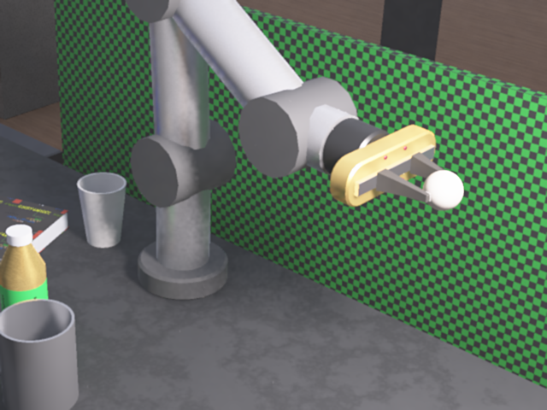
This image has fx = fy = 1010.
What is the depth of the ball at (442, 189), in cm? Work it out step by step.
Actual size ~ 4.2 cm
Opposite edges: (438, 171), (448, 209)
Size in pixels = sqrt((448 - 438)**2 + (209 - 171)**2) = 39 px
Depth = focal length * actual size / size in pixels = 1010 * 4.2 / 39 = 108.8 cm
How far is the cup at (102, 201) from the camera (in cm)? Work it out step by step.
Actual size ~ 11.4 cm
Opposite edges: (102, 172), (102, 247)
Size in pixels = 247 - 172 = 75 px
Depth = focal length * actual size / size in pixels = 1010 * 11.4 / 75 = 153.5 cm
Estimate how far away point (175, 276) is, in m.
1.401
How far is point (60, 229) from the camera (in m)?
1.557
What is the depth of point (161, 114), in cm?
131.9
